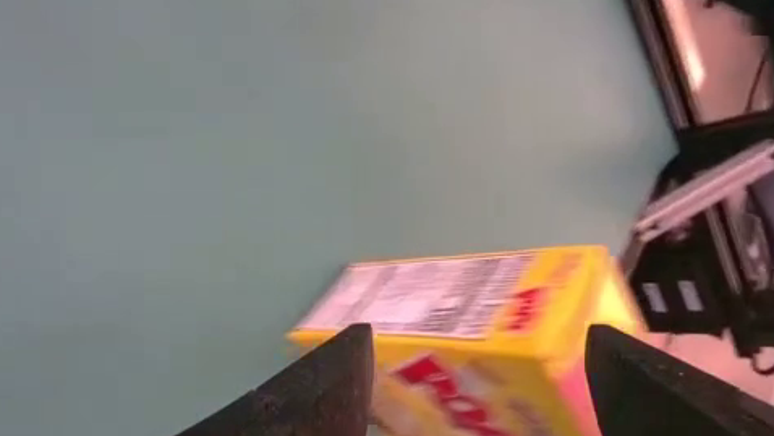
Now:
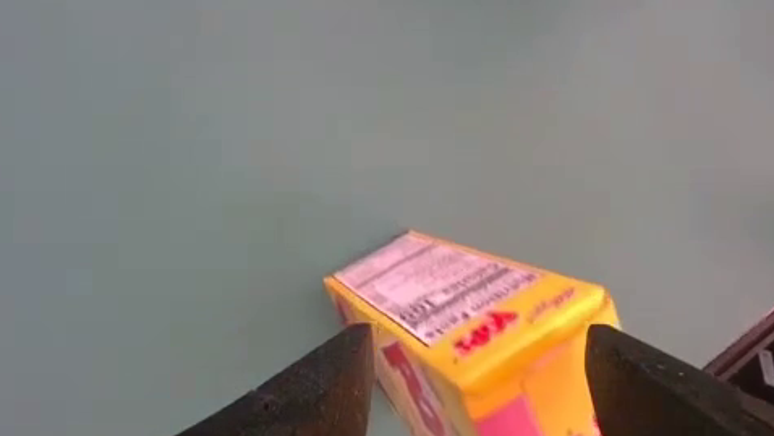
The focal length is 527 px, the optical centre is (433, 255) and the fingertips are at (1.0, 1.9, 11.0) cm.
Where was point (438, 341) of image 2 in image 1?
[488, 331]
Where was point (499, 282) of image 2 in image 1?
[500, 272]
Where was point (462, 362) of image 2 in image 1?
[529, 336]
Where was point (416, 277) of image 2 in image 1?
[411, 295]
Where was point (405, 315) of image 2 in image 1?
[426, 327]
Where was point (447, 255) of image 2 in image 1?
[419, 268]
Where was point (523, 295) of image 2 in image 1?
[536, 272]
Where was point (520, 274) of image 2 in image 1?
[514, 259]
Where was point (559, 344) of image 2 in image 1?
[595, 295]
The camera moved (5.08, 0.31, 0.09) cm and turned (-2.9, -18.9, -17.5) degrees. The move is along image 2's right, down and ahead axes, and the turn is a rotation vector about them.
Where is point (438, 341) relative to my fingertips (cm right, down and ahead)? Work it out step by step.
In image 1: (488, 331)
Lens distortion: small
With the camera's turn undone = (488, 331) rotated by (2.9, 18.9, 17.5) degrees = (648, 351)
Shift in x = 648 − 438 = 210 px
Pixels from centre = 648 − 433 = 215 px
Depth = (focal length × move right − pixels from centre × move ahead) ÷ shift = (527 × 5.08 − 215 × 0.09) ÷ 210 = (2677.16 − 19.35) ÷ 210 = 2657.81 ÷ 210 = 12.7 cm
Right of the camera = (x − centre x) × depth ÷ focal length = (438 − 433) × 12.7 ÷ 527 = 0.1 cm
Down from the camera = (y − centre y) × depth ÷ focal length = (341 − 255) × 12.7 ÷ 527 = 2.1 cm
From the fingertips = (right, down, depth) − fingertips = (0.1, 2.1, 12.7) − (1.0, 1.9, 11.0) = (-0.9, 0.2, 1.7) cm
Between the fingers? no
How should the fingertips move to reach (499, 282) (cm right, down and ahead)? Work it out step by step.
In image 1: (500, 272)
Lens distortion: small
With the camera's turn undone = (500, 272) rotated by (2.9, 18.9, 17.5) degrees = (683, 296)
Shift in x = 683 − 499 = 184 px
Pixels from centre = 683 − 433 = 250 px
Depth = (focal length × move right − pixels from centre × move ahead) ÷ shift = (527 × 5.08 − 250 × 0.09) ÷ 184 = (2677.16 − 22.5) ÷ 184 = 2654.66 ÷ 184 = 14.4 cm
Right of the camera = (x − centre x) × depth ÷ focal length = (499 − 433) × 14.4 ÷ 527 = 1.8 cm
Down from the camera = (y − centre y) × depth ÷ focal length = (282 − 255) × 14.4 ÷ 527 = 0.7 cm
From the fingertips = (right, down, depth) − fingertips = (1.8, 0.7, 14.4) − (1.0, 1.9, 11.0) = (0.8, -1.2, 3.4) cm
Between the fingers? no
